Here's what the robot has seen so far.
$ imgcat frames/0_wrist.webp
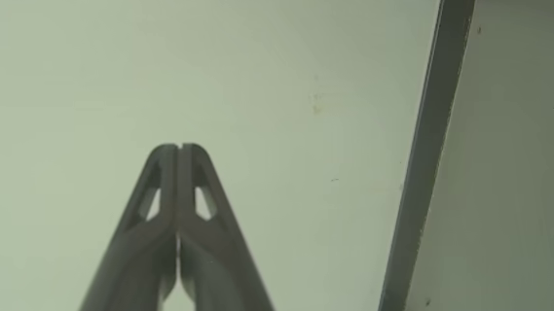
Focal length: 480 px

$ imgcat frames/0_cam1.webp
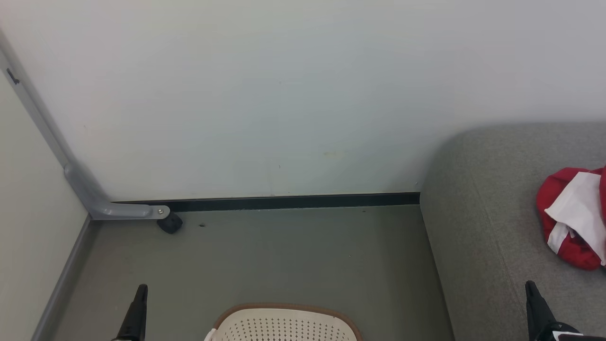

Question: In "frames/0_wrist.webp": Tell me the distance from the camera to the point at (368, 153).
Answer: Looks like 76.7 cm.

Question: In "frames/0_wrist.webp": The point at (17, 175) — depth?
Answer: Around 59.7 cm.

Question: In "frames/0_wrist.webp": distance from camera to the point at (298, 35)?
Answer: It's about 63.5 cm away.

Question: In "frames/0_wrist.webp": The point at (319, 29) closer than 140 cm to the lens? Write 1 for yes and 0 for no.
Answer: 1

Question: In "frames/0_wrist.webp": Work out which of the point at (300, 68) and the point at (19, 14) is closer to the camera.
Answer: The point at (19, 14) is closer.

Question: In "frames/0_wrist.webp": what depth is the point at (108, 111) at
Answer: Somewhere near 59.9 cm.

